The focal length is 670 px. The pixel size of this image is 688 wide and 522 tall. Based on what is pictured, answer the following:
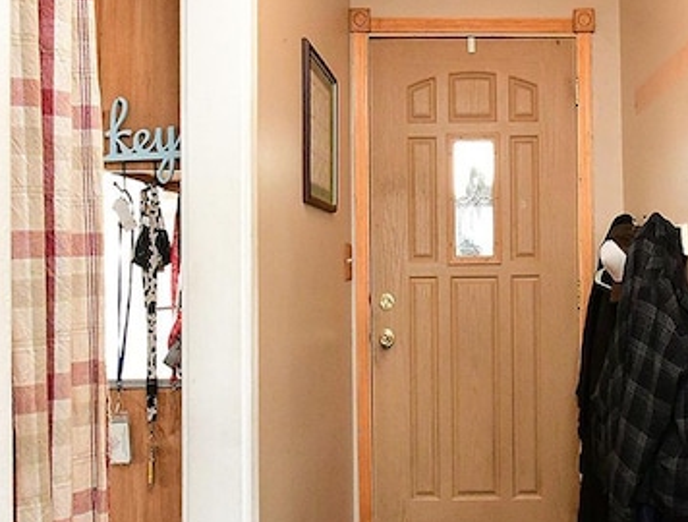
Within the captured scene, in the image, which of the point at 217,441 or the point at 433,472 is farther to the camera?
the point at 433,472

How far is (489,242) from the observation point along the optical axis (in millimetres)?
2779

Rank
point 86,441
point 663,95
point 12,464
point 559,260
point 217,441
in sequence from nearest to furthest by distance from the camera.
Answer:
point 12,464
point 86,441
point 217,441
point 663,95
point 559,260

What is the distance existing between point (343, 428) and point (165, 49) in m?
1.55

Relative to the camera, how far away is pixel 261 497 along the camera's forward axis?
156cm

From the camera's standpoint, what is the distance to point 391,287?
2837 millimetres

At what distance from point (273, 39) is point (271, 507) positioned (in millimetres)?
1147

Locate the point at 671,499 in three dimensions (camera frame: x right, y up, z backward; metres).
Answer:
(0.88, -0.64, -1.69)

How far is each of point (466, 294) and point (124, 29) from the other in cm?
166

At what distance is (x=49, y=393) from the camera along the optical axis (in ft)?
2.88

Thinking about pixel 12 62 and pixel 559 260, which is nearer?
pixel 12 62

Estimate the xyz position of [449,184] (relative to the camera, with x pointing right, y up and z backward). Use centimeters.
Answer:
(45, 32, -281)

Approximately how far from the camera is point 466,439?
2782 millimetres

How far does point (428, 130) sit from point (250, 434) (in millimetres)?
1730

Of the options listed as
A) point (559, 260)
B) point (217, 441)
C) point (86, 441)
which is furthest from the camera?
point (559, 260)

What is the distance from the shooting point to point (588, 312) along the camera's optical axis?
253 centimetres

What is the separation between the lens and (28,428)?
81 centimetres

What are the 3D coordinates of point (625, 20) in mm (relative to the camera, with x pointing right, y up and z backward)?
(1161, 991, -2646)

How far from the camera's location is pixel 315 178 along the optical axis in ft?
7.09

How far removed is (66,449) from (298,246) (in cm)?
115

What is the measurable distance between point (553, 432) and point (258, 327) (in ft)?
5.58

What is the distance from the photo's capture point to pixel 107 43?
174 cm

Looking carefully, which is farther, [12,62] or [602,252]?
[602,252]
